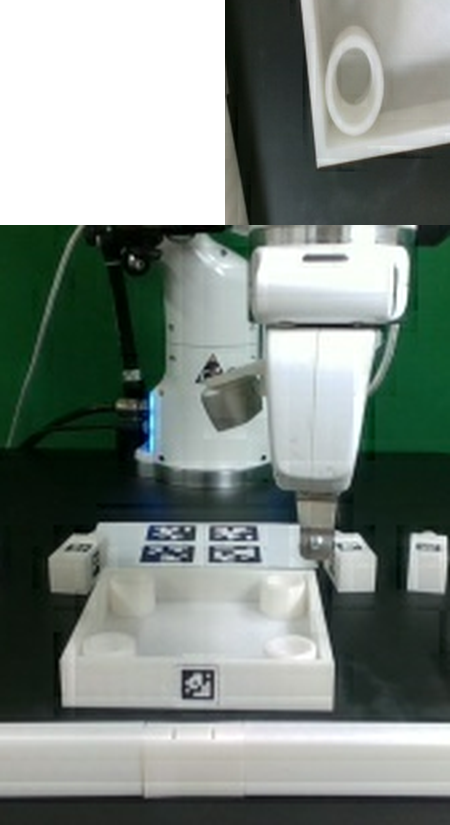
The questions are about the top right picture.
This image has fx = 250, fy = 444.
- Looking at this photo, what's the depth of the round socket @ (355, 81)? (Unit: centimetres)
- 17.1 cm.
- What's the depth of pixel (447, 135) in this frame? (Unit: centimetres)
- 14.4 cm.
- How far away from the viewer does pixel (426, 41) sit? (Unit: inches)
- 6.5 in.
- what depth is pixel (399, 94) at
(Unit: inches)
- 6.8 in.
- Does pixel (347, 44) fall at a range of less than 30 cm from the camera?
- Yes.
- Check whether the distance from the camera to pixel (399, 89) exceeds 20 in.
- No.
